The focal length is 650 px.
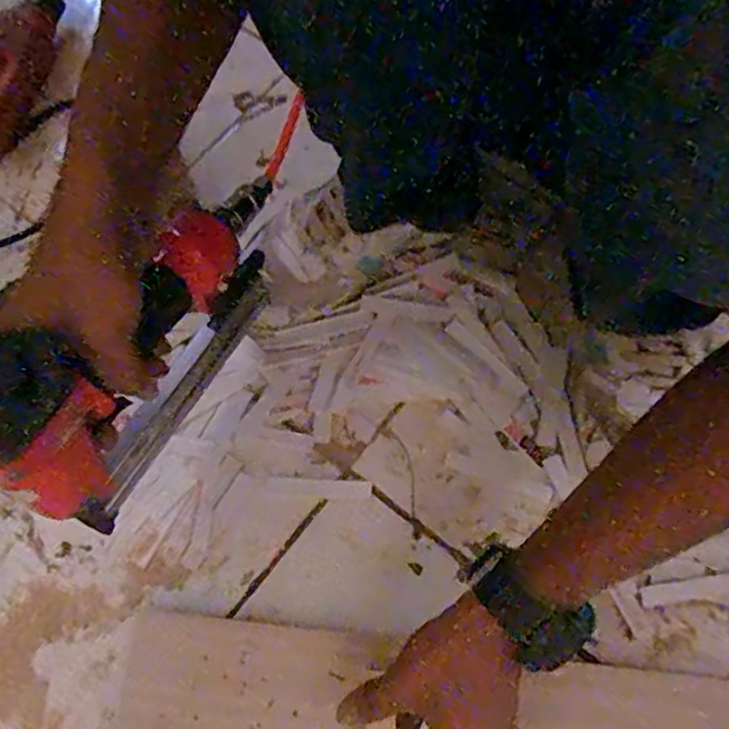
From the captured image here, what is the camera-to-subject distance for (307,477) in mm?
502

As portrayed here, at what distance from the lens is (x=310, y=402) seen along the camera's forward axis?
20.42 inches

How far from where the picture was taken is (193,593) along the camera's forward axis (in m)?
0.465

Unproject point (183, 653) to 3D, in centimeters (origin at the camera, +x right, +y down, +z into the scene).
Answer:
(-13.0, 20.6, 44.4)

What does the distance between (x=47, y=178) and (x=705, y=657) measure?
689 millimetres

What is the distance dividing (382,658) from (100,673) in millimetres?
203

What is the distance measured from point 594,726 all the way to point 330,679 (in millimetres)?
180

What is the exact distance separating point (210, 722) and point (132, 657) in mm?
75

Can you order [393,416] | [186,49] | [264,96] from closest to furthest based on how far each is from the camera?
1. [186,49]
2. [393,416]
3. [264,96]

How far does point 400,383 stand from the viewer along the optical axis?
52.5cm

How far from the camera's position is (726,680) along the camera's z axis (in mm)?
462

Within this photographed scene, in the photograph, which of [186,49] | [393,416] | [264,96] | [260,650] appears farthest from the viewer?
[264,96]

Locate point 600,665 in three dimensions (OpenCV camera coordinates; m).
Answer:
(0.161, 0.209, 0.451)

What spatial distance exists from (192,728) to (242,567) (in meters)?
0.111

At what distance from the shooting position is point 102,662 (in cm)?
44.9

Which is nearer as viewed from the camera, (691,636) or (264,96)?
(691,636)

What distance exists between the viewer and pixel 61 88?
650 mm

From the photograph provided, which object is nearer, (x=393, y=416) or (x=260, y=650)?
(x=260, y=650)

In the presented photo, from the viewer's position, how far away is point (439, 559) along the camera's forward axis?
1.579ft

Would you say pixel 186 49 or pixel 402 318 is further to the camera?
pixel 402 318

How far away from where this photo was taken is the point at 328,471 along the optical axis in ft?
1.654

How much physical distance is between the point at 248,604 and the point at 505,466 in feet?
0.721

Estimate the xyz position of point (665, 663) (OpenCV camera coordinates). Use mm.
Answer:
(209, 211, 460)
